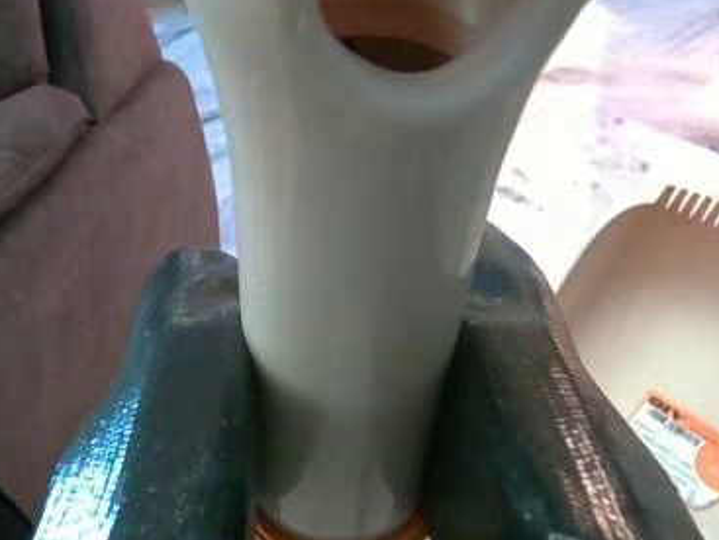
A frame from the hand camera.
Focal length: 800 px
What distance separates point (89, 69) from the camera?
Approx. 37.5 inches.

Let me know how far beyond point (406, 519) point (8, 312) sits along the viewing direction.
Approx. 28.2 inches.

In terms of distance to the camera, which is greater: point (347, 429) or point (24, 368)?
Point (24, 368).

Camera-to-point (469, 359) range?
Approx. 2.8 inches.

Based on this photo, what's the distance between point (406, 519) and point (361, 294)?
Approx. 1.3 inches.

